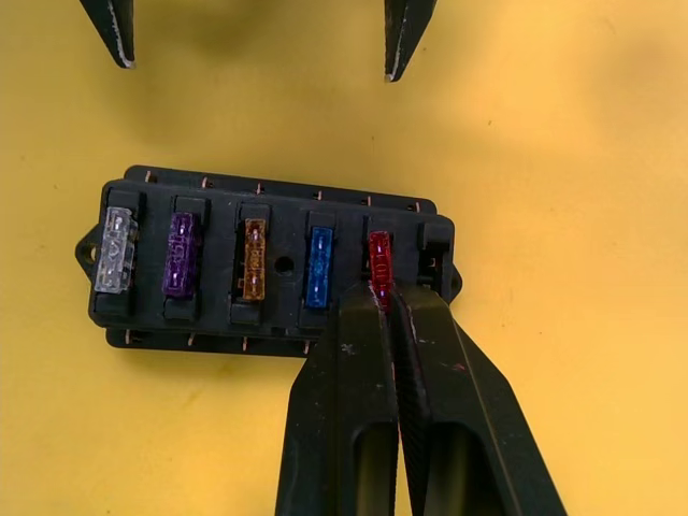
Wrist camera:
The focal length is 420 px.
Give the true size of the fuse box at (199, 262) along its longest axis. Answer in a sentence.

Along its longest axis, the fuse box at (199, 262) measures 4.4 inches.

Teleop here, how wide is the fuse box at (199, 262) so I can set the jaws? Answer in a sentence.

The physical width of the fuse box at (199, 262) comes out to 2.0 inches.

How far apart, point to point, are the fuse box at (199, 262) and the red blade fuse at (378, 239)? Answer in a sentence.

The segment joining the fuse box at (199, 262) and the red blade fuse at (378, 239) has a length of 1.8 inches.

